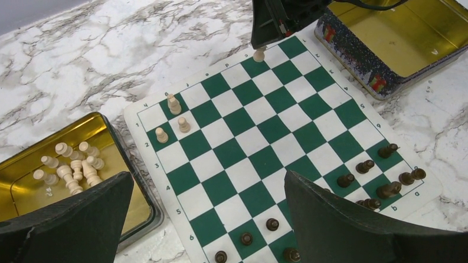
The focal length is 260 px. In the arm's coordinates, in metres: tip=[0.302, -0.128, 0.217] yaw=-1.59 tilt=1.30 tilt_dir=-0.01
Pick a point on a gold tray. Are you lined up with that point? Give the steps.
Gold tray: pixel (15, 194)
Going straight down, the gripper lands at: (222, 223)
Offset right in the picture ≈ -0.292 m
Offset up in the picture ≈ 0.040 m
Picture right, in the arm's axes = (cos(yaw), sin(yaw)) = (cos(-1.59), sin(-1.59)) = (-0.019, -1.000)
Picture up, in the arm's axes = (-sin(yaw), cos(yaw)) = (1.000, -0.019)
Move = offset right · picture right + offset up · picture up = -0.292 · (-0.019, -1.000) + 0.040 · (1.000, -0.019) = (0.046, 0.291) m
Target = tip + move = (0.302, -0.128) + (0.046, 0.291) = (0.348, 0.163) m
Distance to move = √(0.046² + 0.291²) = 0.295 m
Lined up (within 0.02 m)? 0.295 ≥ 0.02, so no
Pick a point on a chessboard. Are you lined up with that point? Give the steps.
Chessboard: pixel (258, 119)
Going straight down, the gripper lands at: (222, 223)
Offset right in the picture ≈ 0.057 m
Offset up in the picture ≈ 0.148 m
Picture right, in the arm's axes = (cos(yaw), sin(yaw)) = (cos(-1.59), sin(-1.59)) = (-0.019, -1.000)
Picture up, in the arm's axes = (-sin(yaw), cos(yaw)) = (1.000, -0.019)
Move = offset right · picture right + offset up · picture up = 0.057 · (-0.019, -1.000) + 0.148 · (1.000, -0.019) = (0.147, -0.060) m
Target = tip + move = (0.302, -0.128) + (0.147, -0.060) = (0.449, -0.188) m
Distance to move = √(0.147² + (-0.060)²) = 0.159 m
Lined up (within 0.02 m)? 0.159 ≥ 0.02, so no
